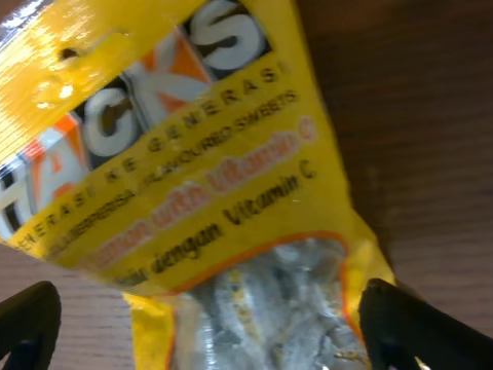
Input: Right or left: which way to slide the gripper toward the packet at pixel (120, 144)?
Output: left
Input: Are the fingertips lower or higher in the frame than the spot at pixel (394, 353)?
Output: higher
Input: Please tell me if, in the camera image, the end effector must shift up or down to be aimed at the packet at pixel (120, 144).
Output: up
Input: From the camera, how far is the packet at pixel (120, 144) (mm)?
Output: 80
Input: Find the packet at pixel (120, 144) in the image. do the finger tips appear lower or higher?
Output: lower
